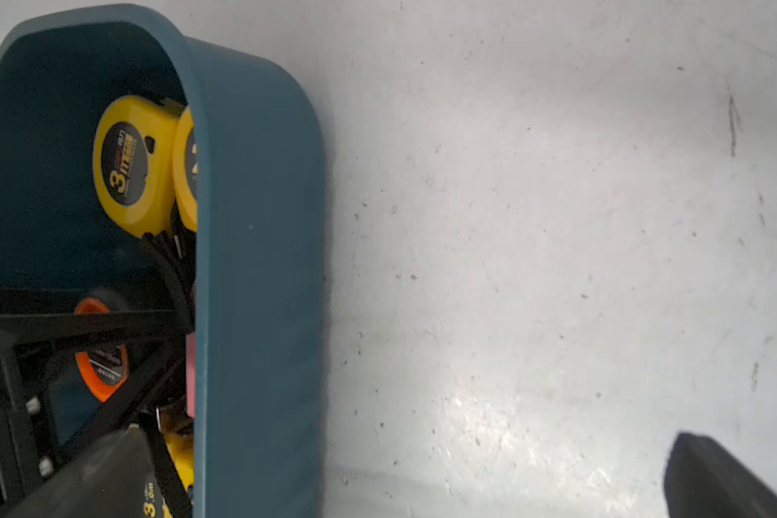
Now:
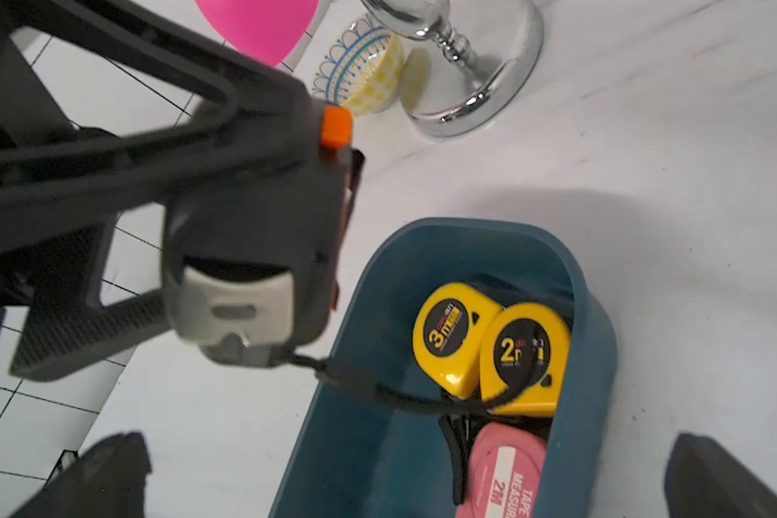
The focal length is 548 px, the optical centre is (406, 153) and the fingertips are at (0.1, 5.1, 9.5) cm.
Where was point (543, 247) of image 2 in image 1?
[147, 34]
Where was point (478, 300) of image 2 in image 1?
[149, 116]
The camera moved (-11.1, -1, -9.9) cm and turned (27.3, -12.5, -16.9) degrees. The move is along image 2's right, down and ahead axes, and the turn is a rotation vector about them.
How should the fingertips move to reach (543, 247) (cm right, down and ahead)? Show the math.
Same point in image 1: (147, 34)
Lens distortion: small
Without the rotation = (147, 34) rotated by (-27.3, 12.5, 16.9) degrees = (288, 248)
Parallax in x = 288 − 543 = -255 px
Pixels from centre = 288 − 406 = -118 px
Depth = (focal length × move right − pixels from centre × move ahead) ÷ parallax = (548 × (-11.1) − (-118) × (-9.9)) ÷ (-255) = (-6082.8 − 1168.2) ÷ (-255) = -7251 ÷ (-255) = 28.4 cm
Right of the camera ≈ 7.1 cm
Down from the camera ≈ 4.5 cm
From the fingertips = (right, down, depth) − fingertips = (7.1, 4.5, 28.4) − (0.1, 5.1, 9.5) = (7.0, -0.6, 18.9) cm
Between the fingers? no
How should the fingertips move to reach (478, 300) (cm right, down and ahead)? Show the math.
Same point in image 1: (149, 116)
Lens distortion: small
Without the rotation = (149, 116) rotated by (-27.3, 12.5, 16.9) degrees = (256, 322)
Parallax in x = 256 − 478 = -222 px
Pixels from centre = 256 − 406 = -150 px
Depth = (focal length × move right − pixels from centre × move ahead) ÷ parallax = (548 × (-11.1) − (-150) × (-9.9)) ÷ (-222) = (-6082.8 − 1485) ÷ (-222) = -7567.8 ÷ (-222) = 34.1 cm
Right of the camera ≈ 4.5 cm
Down from the camera ≈ 8.5 cm
From the fingertips = (right, down, depth) − fingertips = (4.5, 8.5, 34.1) − (0.1, 5.1, 9.5) = (4.4, 3.4, 24.6) cm
Between the fingers? no
